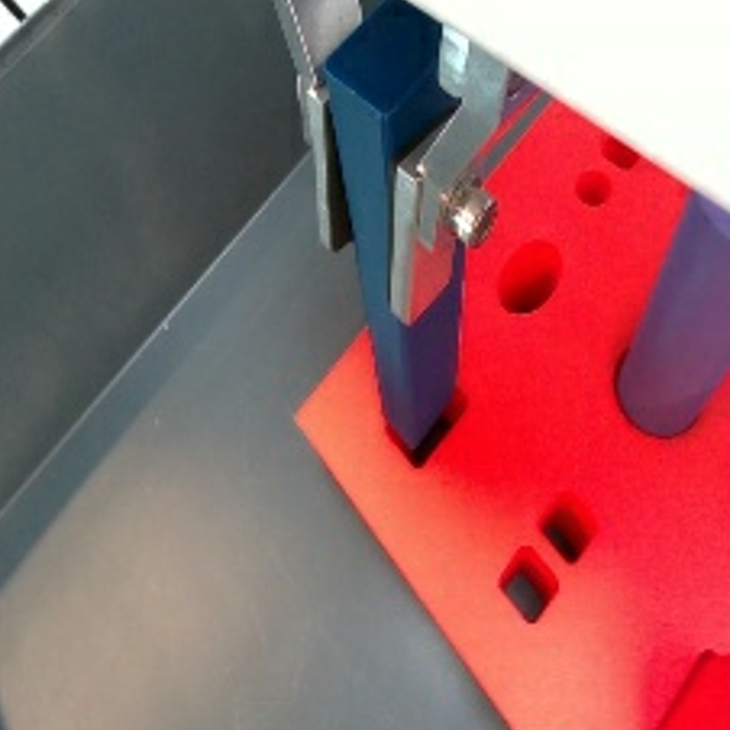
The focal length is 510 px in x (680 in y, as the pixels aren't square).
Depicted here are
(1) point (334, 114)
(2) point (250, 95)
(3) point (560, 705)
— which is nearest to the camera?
(1) point (334, 114)

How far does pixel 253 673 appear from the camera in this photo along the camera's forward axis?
27.0 cm

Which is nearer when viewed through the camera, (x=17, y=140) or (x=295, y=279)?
(x=17, y=140)

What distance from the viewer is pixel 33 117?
278 millimetres

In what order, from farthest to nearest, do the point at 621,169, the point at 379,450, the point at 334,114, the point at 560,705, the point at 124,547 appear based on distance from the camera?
the point at 124,547 > the point at 621,169 > the point at 379,450 > the point at 560,705 > the point at 334,114

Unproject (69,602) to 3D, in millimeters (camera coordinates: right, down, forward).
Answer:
(-181, 109, 307)

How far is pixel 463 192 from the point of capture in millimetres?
118

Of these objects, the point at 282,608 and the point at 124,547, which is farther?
the point at 124,547

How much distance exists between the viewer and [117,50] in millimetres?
292

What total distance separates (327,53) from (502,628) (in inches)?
6.83

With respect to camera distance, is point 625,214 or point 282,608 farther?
point 282,608

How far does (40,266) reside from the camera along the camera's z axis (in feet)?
1.00

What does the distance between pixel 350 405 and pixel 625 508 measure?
12.7 cm

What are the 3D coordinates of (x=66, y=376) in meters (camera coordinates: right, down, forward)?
(-0.203, 0.006, 0.338)

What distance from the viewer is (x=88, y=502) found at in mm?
329

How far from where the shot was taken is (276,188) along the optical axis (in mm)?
388

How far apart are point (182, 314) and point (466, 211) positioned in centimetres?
29.3

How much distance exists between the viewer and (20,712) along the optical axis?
29.0 centimetres

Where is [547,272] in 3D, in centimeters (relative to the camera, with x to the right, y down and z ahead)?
(9.9, -3.8, 27.3)

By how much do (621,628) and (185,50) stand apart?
334 millimetres

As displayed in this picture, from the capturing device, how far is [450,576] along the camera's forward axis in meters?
0.22

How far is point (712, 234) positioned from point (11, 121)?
32.9cm

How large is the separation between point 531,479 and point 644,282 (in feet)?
0.31
